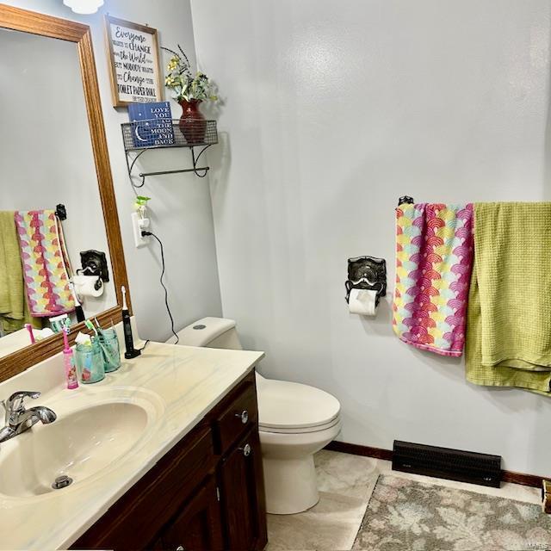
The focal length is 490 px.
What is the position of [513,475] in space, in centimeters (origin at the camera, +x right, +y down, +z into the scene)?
(102, 86, 209)

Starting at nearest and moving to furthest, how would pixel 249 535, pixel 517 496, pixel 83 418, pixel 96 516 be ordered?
pixel 96 516
pixel 83 418
pixel 249 535
pixel 517 496

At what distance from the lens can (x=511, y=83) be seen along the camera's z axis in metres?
1.74

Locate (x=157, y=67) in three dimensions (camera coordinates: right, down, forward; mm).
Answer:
(-480, -843, 1973)

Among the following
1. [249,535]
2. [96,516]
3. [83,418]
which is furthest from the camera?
[249,535]

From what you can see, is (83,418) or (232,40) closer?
(83,418)

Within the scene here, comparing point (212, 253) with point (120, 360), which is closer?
point (120, 360)

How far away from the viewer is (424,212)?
1903mm

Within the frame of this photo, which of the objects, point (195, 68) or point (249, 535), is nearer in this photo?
point (249, 535)

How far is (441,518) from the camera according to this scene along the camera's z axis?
75.9 inches

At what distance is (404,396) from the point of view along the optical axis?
7.28 ft

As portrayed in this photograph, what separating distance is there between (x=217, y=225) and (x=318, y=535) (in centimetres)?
143

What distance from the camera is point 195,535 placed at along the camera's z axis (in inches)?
52.9

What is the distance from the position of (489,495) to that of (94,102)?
218 centimetres

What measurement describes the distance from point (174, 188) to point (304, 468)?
131 cm

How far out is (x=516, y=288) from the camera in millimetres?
1851

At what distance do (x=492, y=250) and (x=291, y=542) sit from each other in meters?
1.35

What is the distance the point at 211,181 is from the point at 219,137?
208mm

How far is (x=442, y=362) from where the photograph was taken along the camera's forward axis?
2.10 metres

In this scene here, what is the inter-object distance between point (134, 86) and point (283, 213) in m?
0.81

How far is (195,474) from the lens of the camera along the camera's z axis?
132 centimetres

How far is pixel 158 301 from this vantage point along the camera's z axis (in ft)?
6.72

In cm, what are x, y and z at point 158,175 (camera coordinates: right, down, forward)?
(-48, -41, 201)
